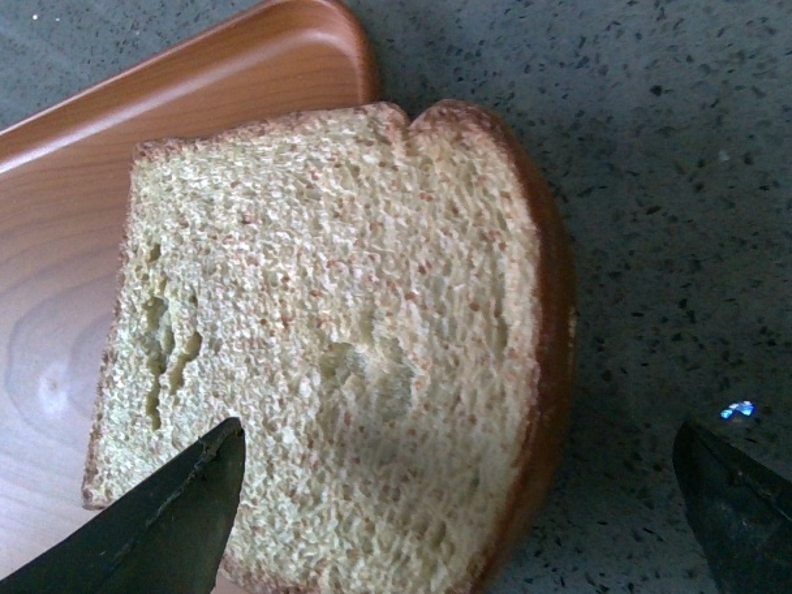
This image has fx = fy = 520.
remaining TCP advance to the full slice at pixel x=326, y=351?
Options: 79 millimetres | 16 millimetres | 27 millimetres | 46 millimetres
16 millimetres
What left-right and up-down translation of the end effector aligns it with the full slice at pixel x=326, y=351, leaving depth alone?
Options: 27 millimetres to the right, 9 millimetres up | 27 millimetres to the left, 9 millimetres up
27 millimetres to the left, 9 millimetres up
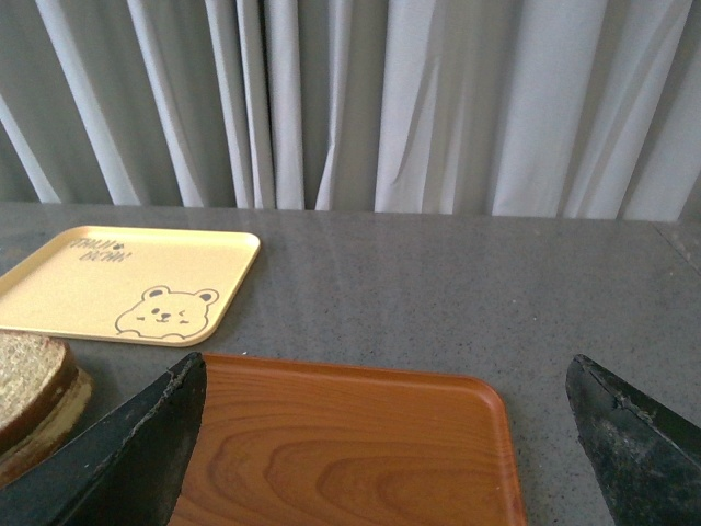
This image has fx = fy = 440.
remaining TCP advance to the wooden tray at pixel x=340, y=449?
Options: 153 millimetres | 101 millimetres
153 millimetres
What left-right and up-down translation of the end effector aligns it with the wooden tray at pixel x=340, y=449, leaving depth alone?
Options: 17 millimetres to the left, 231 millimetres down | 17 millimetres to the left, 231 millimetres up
17 millimetres to the left, 231 millimetres down
